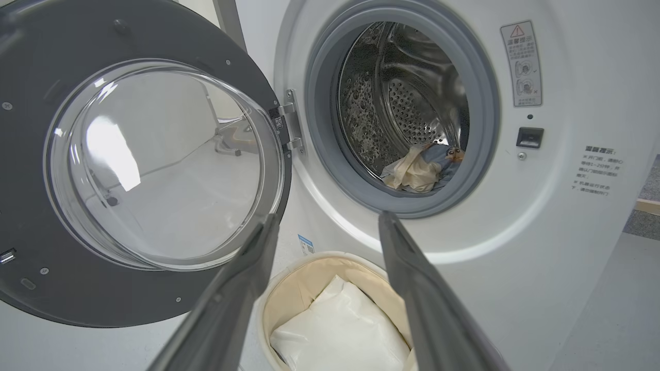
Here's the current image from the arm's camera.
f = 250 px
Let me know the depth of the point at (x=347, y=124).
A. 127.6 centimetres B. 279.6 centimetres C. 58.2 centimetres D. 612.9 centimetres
C. 58.2 centimetres
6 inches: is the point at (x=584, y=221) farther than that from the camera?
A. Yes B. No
A. Yes
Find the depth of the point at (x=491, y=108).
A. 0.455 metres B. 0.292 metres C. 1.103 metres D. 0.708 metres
B. 0.292 metres
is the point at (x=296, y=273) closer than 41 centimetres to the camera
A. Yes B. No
B. No
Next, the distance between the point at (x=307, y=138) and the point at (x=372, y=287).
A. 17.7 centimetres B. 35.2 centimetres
B. 35.2 centimetres
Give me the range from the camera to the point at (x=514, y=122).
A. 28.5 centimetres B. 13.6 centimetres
A. 28.5 centimetres
